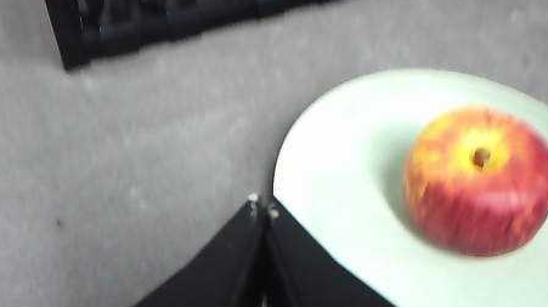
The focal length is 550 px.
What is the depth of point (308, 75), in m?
0.39
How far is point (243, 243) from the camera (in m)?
0.10
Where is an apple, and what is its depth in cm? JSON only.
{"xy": [481, 175], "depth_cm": 26.2}
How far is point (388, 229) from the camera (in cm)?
30.5
